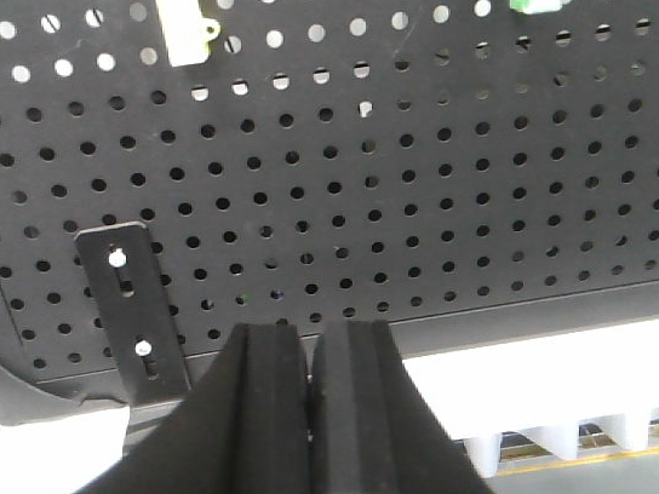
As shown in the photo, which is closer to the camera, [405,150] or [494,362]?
[405,150]

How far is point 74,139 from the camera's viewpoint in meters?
0.23

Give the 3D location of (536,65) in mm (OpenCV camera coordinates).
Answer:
(81, -71, 235)

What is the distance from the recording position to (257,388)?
0.09 metres

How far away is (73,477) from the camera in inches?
10.77

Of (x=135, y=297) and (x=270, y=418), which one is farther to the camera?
(x=135, y=297)

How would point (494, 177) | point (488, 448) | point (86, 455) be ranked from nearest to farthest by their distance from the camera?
point (494, 177) → point (86, 455) → point (488, 448)

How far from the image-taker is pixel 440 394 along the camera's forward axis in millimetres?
283

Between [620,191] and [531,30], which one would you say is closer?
[531,30]

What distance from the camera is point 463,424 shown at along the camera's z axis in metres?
0.28

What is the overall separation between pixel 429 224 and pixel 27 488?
214mm

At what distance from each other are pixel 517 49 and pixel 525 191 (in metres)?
0.06

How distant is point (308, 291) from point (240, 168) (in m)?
0.07

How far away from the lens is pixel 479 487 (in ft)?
0.23

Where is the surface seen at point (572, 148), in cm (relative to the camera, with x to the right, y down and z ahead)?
(10.1, -4.1, 25.2)

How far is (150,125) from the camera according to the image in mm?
228

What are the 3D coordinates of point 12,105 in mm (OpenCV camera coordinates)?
(-119, -53, 219)

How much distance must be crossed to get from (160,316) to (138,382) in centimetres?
3.6

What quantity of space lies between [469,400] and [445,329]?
0.03 meters

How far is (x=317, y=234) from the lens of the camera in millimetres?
258

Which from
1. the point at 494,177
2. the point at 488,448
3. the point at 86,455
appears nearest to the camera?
the point at 494,177

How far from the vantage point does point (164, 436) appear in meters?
0.07
